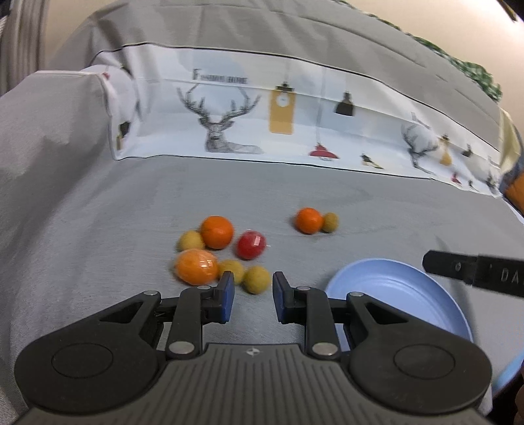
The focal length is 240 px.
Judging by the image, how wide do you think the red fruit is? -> About 3.2 centimetres, judging by the image.
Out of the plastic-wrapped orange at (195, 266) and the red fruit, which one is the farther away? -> It would be the red fruit.
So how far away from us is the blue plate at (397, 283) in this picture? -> 25.2 centimetres from the camera.
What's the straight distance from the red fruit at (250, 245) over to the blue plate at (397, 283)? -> Best guess: 18.5 centimetres.
